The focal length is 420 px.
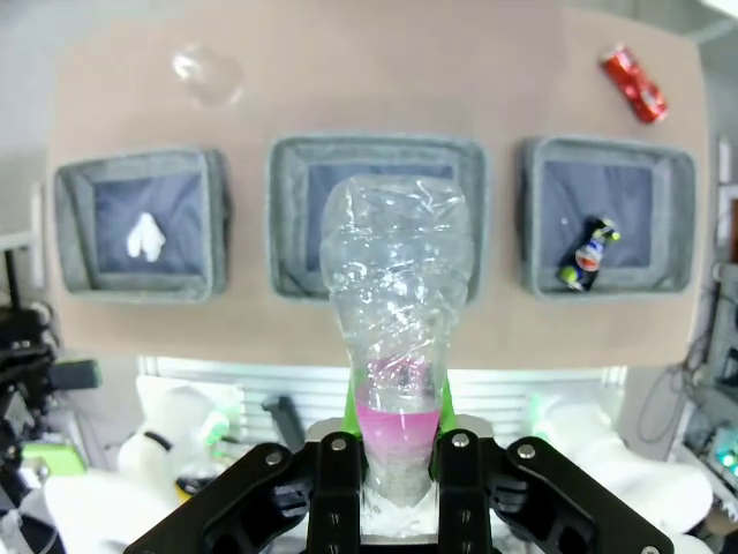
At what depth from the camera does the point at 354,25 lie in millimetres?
546

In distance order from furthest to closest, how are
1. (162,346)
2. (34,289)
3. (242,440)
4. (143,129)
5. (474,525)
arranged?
(34,289)
(242,440)
(162,346)
(143,129)
(474,525)

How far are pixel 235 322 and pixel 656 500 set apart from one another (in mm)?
697

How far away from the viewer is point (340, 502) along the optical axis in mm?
87

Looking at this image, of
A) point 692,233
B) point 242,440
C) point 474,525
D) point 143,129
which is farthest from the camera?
point 242,440

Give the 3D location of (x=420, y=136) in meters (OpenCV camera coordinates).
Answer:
(0.066, -0.188, 0.501)

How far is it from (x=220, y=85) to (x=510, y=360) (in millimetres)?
623

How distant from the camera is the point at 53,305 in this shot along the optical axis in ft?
5.12

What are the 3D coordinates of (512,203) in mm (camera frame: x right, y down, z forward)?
(214, -124, 590)

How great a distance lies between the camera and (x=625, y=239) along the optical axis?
0.58 metres

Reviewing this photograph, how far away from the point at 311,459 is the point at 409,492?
0.03m

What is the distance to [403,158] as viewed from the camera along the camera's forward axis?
579 mm

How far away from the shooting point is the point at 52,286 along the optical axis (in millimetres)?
1544

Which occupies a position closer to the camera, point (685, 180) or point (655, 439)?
point (685, 180)

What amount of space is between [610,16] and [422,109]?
15.06 inches

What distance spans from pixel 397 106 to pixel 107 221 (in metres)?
0.50

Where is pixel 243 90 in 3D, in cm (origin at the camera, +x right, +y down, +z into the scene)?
(-18.6, -29.8, 57.3)

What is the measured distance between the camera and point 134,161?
576 millimetres

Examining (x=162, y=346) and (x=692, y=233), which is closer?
(x=692, y=233)

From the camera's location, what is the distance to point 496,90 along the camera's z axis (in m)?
0.56

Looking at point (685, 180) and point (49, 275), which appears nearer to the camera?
point (685, 180)

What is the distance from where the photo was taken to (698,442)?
62.97 inches

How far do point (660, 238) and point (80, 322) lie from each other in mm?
1034
